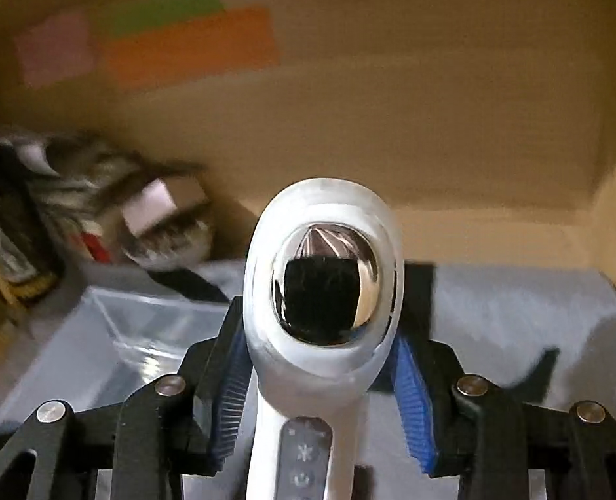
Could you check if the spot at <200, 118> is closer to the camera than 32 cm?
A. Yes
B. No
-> B. No
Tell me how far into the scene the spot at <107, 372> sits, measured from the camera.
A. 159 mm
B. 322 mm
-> B. 322 mm
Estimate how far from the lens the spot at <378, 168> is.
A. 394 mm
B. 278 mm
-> A. 394 mm
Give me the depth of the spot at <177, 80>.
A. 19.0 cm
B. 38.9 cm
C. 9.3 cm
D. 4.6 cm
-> B. 38.9 cm
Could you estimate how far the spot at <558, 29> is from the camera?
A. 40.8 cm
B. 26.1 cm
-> B. 26.1 cm
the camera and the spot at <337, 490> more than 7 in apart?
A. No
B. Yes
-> A. No
